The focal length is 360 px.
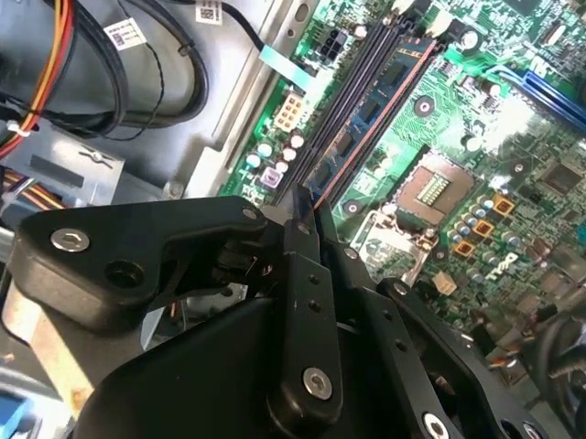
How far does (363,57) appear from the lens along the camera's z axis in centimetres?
19.0

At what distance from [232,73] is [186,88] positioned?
1.17 inches

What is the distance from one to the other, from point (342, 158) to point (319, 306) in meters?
0.146

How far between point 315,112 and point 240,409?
172 millimetres

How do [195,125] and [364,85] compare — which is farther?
[195,125]

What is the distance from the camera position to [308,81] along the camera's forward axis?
0.595ft

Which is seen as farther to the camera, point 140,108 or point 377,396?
point 140,108

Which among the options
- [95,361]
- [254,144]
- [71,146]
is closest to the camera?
[95,361]

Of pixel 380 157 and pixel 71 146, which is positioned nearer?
pixel 71 146

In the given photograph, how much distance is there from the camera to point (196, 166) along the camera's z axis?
22.9 centimetres

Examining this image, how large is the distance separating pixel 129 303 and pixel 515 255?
26.8 centimetres

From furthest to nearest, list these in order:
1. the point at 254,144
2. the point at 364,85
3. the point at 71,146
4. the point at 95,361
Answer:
the point at 254,144 → the point at 364,85 → the point at 71,146 → the point at 95,361

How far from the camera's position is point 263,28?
20.2cm

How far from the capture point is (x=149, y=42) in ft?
0.667

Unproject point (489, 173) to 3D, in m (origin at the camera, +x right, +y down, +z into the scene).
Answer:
(0.124, -0.029, 0.226)

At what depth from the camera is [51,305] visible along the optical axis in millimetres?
65

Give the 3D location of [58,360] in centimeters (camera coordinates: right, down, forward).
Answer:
(-4.1, 2.5, 6.3)

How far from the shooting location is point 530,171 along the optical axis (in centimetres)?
22.5

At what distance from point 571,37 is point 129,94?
249 millimetres

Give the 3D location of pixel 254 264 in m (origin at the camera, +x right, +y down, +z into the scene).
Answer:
(-0.012, 0.014, 0.111)

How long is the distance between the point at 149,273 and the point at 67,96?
198 mm

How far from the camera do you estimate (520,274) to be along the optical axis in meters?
0.263

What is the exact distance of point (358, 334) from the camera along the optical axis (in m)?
0.089
